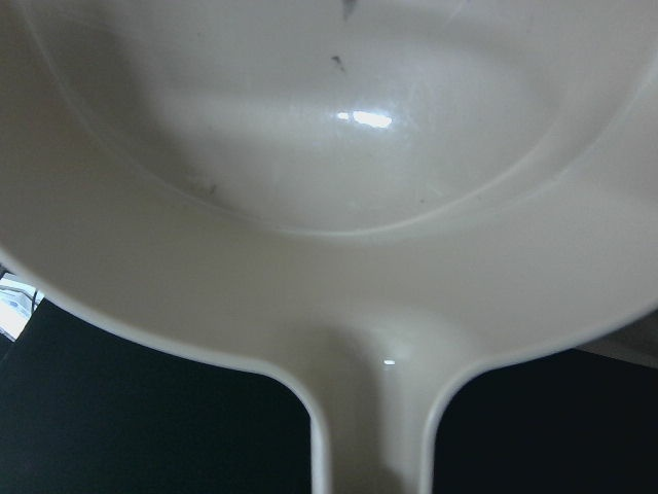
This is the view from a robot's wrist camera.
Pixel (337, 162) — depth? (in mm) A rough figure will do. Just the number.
161

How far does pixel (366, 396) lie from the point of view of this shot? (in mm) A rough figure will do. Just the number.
131

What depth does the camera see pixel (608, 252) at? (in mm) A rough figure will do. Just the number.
135

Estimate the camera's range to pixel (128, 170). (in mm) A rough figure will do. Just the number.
158

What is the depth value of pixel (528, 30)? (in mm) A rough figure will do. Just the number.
149

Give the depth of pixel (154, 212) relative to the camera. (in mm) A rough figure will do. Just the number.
153

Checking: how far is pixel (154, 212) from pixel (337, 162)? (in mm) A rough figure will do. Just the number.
62

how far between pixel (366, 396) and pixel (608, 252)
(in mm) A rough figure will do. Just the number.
79

